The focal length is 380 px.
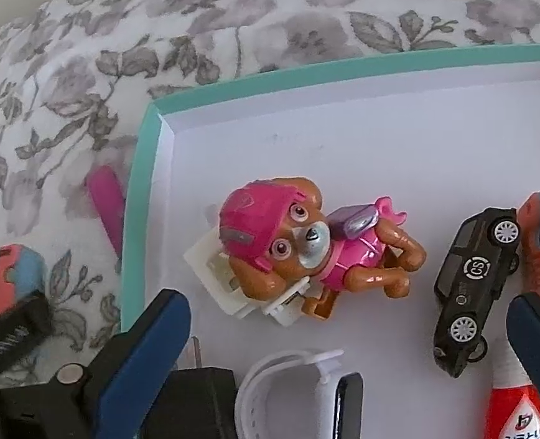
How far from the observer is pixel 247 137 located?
0.219m

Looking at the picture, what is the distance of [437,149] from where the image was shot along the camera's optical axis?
18.8 cm

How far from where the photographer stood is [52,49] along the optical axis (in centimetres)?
33.5

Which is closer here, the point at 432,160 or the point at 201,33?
the point at 432,160

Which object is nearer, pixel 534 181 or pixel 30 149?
pixel 534 181

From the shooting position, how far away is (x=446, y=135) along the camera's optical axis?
7.46 inches

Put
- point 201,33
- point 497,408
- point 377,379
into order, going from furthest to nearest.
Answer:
1. point 201,33
2. point 377,379
3. point 497,408

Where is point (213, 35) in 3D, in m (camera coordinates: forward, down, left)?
(0.257, -0.133, 0.046)

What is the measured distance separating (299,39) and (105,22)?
0.216m

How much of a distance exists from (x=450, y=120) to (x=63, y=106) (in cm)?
29.5

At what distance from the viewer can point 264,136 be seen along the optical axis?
21.6 centimetres

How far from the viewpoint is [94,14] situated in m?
0.340

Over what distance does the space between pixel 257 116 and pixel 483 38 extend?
16.5 cm

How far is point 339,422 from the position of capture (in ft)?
0.405

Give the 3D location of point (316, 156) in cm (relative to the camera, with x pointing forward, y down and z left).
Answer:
(20.3, -3.4, -2.5)

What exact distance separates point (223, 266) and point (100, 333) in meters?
0.098

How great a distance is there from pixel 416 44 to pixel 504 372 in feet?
0.675

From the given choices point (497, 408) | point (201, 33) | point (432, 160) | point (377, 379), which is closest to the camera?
point (497, 408)

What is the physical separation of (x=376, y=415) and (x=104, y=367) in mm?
121

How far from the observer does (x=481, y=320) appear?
125 mm

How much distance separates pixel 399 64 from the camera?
0.622ft

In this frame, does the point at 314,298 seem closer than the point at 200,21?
Yes

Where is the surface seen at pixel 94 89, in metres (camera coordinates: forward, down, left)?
(0.279, -0.100, 0.149)
